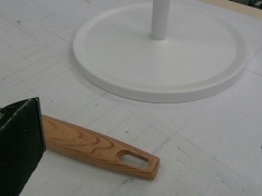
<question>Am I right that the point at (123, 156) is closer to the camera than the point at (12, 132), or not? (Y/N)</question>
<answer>N.</answer>
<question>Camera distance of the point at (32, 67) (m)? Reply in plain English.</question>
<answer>About 0.264 metres from the camera.</answer>
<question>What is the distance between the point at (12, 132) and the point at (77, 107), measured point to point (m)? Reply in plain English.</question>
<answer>It comes to 0.150 metres.</answer>
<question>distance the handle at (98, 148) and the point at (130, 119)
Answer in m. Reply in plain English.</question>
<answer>Roughly 0.050 metres in a straight line.</answer>
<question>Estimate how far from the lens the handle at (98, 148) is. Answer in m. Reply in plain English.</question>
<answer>0.166 metres from the camera.</answer>
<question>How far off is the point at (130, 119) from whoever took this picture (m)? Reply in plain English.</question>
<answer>The point at (130, 119) sits about 0.207 metres away.</answer>
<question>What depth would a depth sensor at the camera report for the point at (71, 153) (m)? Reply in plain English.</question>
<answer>Somewhere near 0.170 metres.</answer>
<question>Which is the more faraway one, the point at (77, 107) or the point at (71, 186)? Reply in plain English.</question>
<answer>That would be the point at (77, 107).</answer>
